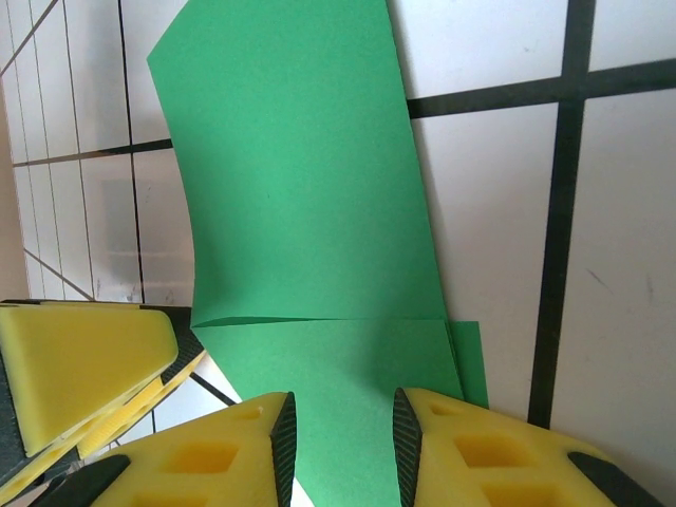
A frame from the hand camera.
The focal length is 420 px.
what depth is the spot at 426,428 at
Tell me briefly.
It's about 2.8 inches away.

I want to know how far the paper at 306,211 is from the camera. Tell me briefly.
It's about 4.3 inches away.

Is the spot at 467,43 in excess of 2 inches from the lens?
Yes.

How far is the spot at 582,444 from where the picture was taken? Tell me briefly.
I'd say 2.7 inches.

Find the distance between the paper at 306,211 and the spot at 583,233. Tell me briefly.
That's roughly 2.6 inches.

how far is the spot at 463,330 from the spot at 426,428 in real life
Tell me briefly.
Approximately 0.9 inches.

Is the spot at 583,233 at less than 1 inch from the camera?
No.

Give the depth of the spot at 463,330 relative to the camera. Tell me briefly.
3.3 inches.

